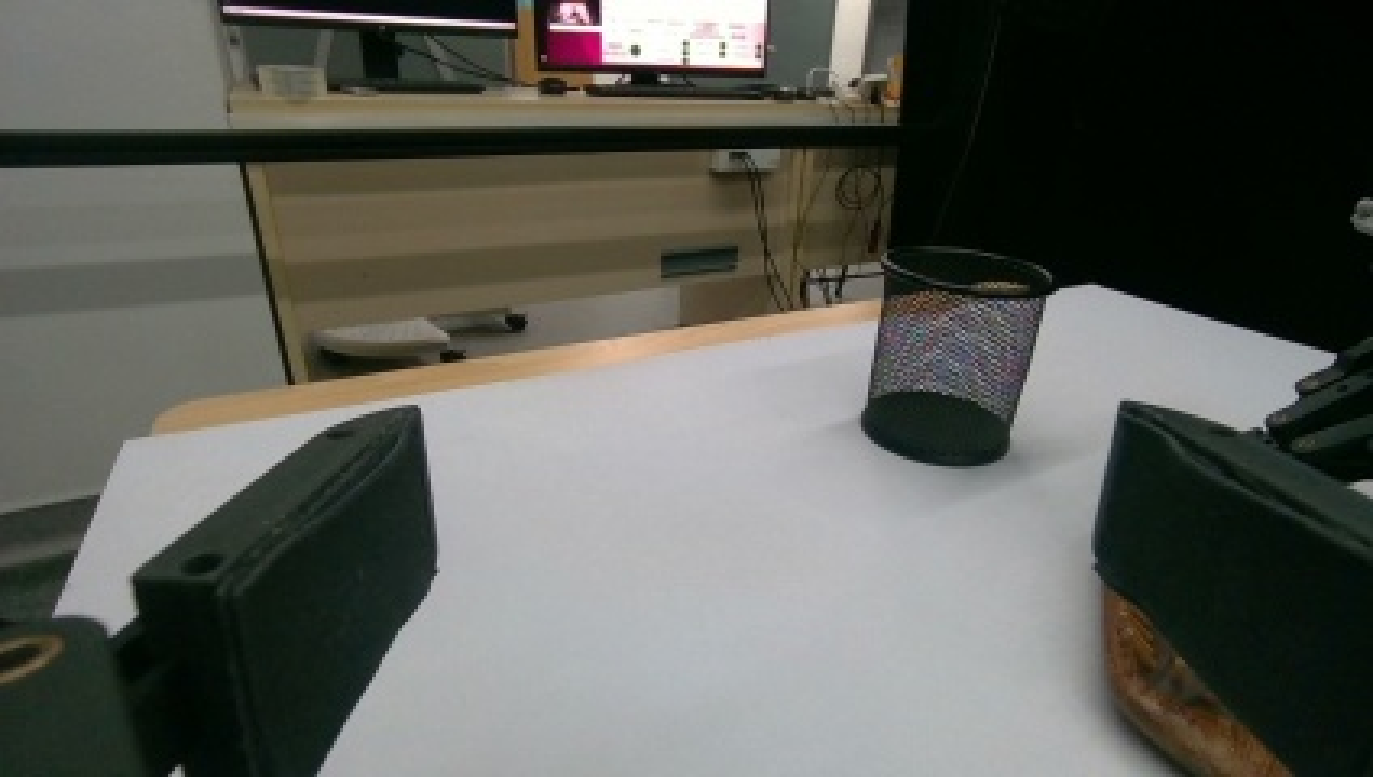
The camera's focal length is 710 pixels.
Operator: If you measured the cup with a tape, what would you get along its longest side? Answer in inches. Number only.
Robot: 4.9
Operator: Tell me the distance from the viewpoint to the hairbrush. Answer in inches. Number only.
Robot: 8.5
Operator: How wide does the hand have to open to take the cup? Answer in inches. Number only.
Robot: 3.0
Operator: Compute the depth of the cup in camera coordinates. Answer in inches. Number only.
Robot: 13.8
